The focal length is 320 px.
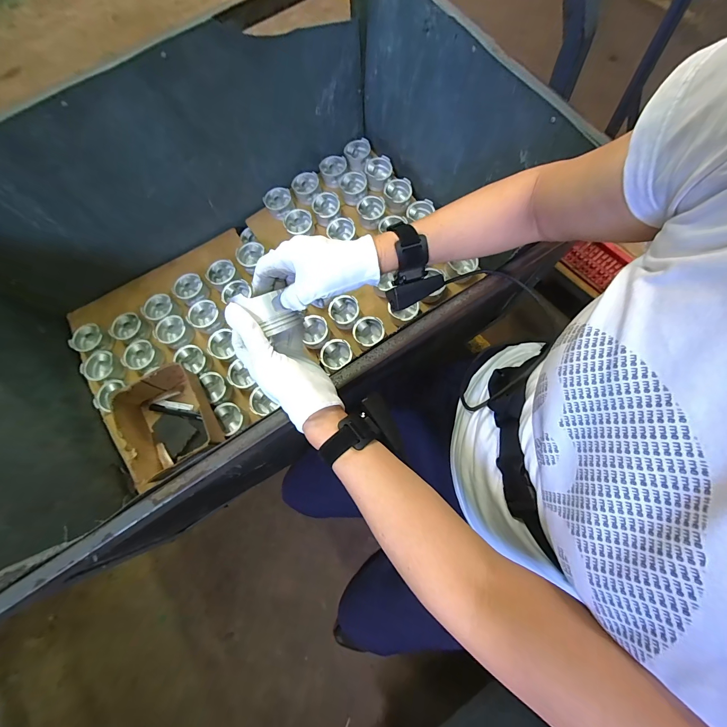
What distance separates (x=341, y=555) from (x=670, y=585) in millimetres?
963

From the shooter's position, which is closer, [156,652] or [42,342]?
[42,342]

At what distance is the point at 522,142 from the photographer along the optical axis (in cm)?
56.0

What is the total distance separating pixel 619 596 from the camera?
0.174 metres

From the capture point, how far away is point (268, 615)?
3.032 feet

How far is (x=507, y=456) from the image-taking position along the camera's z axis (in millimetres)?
330

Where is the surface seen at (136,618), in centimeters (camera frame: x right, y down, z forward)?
(-68.1, 76.3, 95.2)

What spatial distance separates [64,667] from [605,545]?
1.488 metres

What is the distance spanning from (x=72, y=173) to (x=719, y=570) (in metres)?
1.013

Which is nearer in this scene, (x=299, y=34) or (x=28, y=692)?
(x=299, y=34)

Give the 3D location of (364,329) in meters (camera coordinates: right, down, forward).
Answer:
(0.003, -0.086, 0.814)

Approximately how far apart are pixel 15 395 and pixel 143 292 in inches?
14.25

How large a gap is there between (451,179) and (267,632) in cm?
132.1

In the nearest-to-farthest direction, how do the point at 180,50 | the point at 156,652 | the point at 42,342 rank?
1. the point at 180,50
2. the point at 42,342
3. the point at 156,652

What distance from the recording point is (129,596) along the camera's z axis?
97.6 cm

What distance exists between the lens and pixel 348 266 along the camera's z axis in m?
0.350

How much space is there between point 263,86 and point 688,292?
0.895 meters

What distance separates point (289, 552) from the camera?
3.194 feet

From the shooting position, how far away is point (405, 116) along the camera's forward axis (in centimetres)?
77.7

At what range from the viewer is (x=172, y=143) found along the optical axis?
0.694 meters

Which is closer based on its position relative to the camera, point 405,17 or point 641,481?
point 641,481

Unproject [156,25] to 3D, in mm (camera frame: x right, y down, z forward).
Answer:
(-984, -1609, 1510)

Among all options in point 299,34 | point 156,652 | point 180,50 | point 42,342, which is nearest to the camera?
point 180,50
